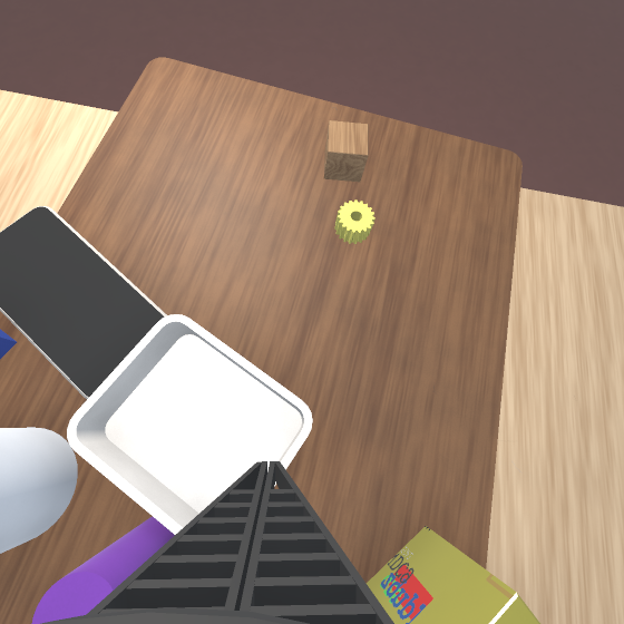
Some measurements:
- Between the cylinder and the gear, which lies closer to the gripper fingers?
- The cylinder
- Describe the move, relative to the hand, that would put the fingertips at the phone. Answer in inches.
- 6 inches left, 1 inch up and 6 inches forward
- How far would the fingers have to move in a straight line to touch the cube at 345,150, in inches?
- 10 inches
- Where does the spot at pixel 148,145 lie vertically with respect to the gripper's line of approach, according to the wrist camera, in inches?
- 6 inches up
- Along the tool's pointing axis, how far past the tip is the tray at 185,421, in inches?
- 5 inches
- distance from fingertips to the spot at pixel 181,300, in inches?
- 7 inches
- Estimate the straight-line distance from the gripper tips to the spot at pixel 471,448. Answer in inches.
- 8 inches
